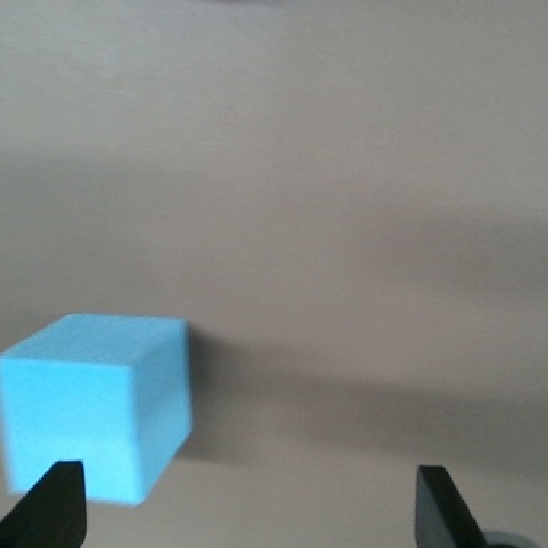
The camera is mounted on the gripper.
Relative to where the gripper currently aims, the blue block seen at [90, 390] lies 0.067 m left and 0.008 m up.
In the pointing direction, the distance still to close between the jaws and the blue block seen at [90, 390] is 0.056 m.
